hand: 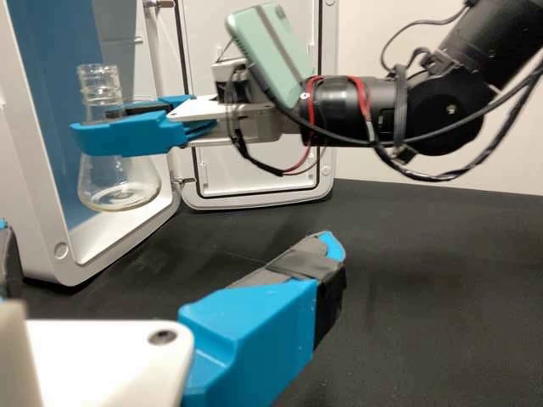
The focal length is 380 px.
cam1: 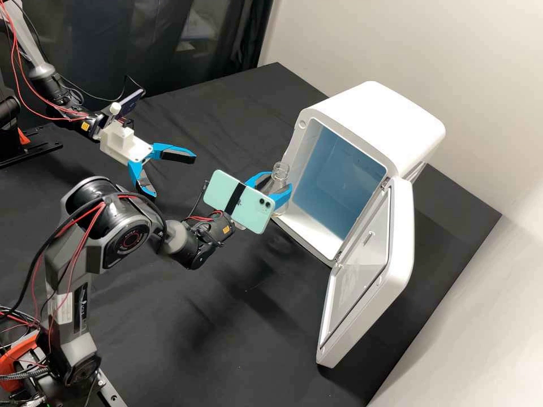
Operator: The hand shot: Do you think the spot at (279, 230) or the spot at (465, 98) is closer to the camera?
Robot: The spot at (465, 98).
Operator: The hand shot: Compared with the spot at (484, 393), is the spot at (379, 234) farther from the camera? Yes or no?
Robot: Yes.
